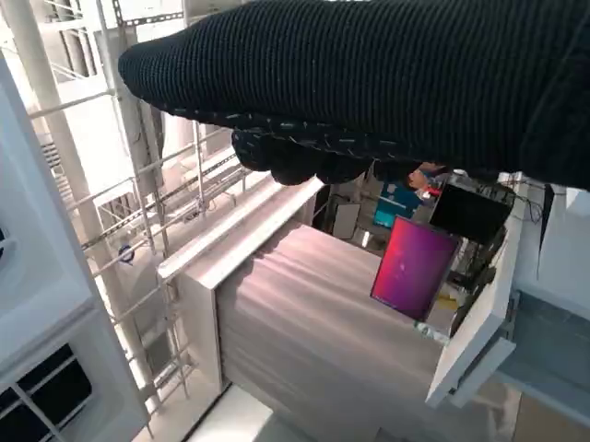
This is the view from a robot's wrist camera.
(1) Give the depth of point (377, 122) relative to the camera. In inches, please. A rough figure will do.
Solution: Maybe 3 inches.
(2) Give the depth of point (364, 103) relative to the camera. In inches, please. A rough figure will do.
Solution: Maybe 3 inches.
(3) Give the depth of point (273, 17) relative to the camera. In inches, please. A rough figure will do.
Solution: Maybe 3 inches.
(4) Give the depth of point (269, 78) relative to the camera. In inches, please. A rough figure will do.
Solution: Maybe 3 inches.
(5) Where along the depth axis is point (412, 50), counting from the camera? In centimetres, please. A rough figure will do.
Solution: Approximately 6 centimetres.
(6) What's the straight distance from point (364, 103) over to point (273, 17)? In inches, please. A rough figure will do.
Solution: It's about 1 inch.
